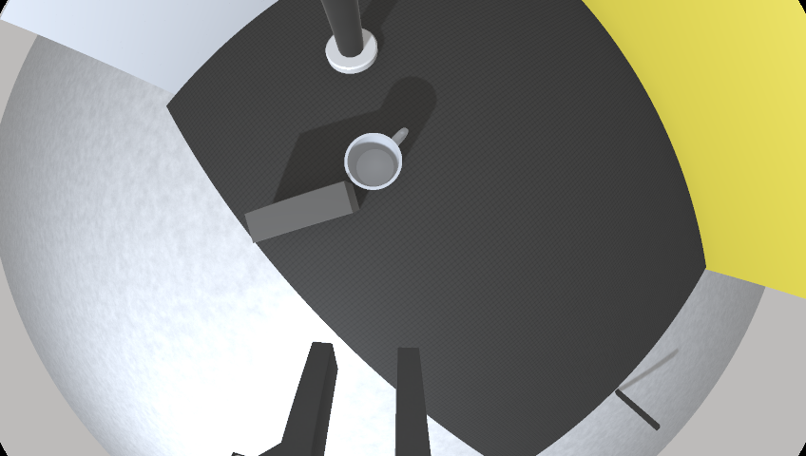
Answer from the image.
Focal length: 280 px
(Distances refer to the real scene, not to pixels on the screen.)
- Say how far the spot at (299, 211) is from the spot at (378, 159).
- Approximately 0.16 metres.
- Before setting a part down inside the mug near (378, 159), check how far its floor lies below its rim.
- Approximately 0.08 metres.
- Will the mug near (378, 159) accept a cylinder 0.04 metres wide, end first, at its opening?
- Yes.
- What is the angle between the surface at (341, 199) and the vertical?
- Approximately 90 degrees.
